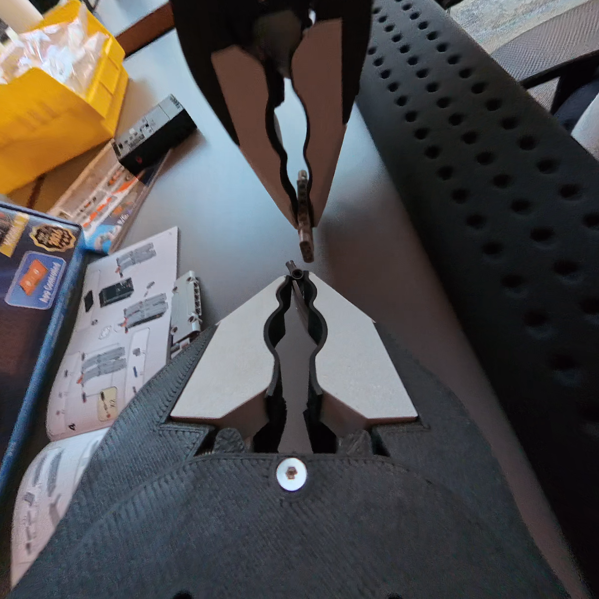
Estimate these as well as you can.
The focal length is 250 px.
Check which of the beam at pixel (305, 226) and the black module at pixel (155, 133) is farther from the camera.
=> black module
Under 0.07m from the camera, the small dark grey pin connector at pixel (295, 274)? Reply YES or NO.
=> NO
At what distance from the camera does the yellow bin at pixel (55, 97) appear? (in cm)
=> 33.8
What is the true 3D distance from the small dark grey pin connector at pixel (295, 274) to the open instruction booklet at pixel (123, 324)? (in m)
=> 0.192
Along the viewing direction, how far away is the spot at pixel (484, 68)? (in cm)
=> 18.9
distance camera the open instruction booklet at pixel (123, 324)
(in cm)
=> 23.4
